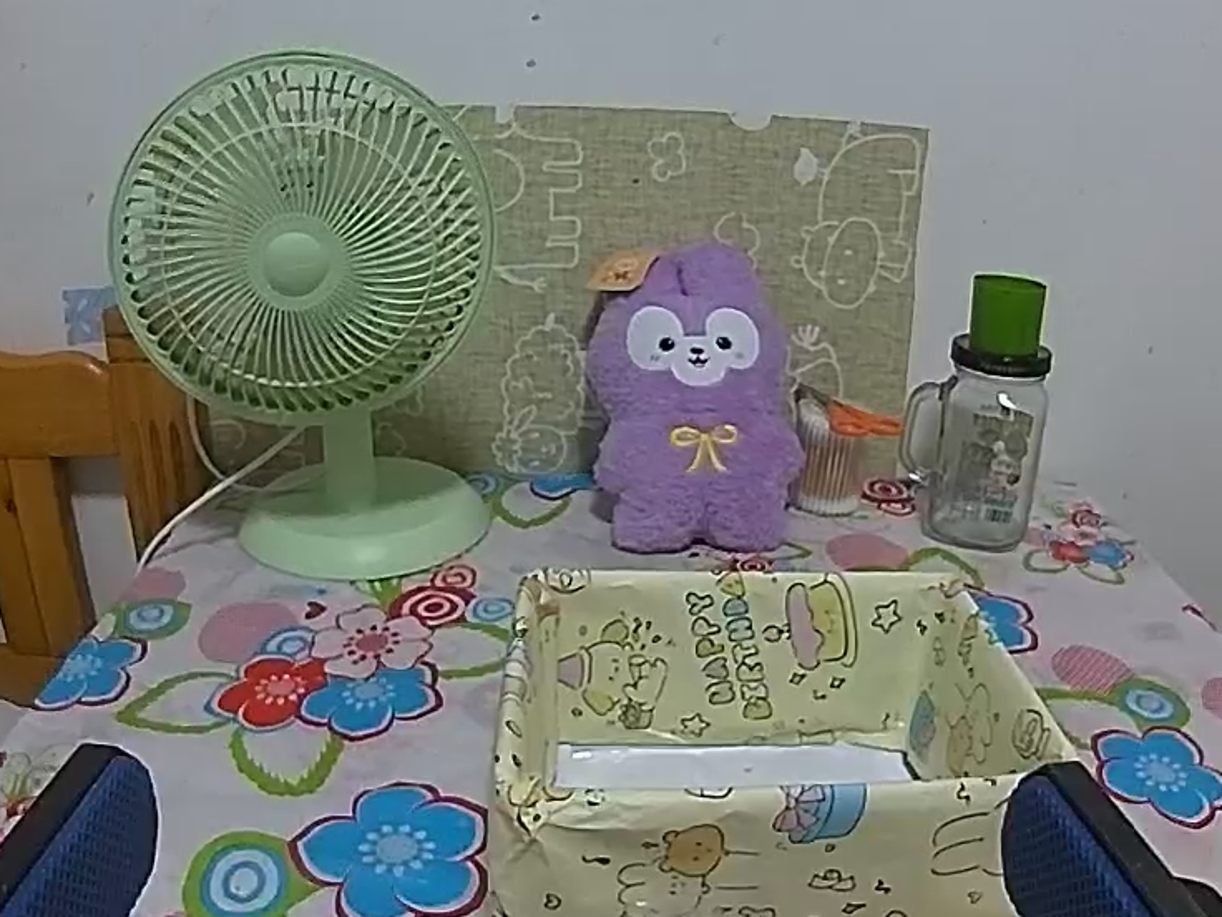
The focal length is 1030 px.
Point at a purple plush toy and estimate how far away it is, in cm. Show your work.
Location: (688, 354)
Edges: (603, 407), (785, 393)
Size in pixels = √((785 - 603)² + (407 - 393)²) = 183 px
Actual size ≈ 12.5 cm
Distance = focal length × actual size / size in pixels = 1030 × 12.5 / 183 = 70.4 cm
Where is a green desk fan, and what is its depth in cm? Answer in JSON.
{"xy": [299, 211], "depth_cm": 51.7}
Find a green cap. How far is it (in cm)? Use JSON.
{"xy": [1000, 301], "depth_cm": 63.2}
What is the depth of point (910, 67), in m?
0.702
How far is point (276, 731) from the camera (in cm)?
48.2
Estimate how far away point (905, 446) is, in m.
0.725
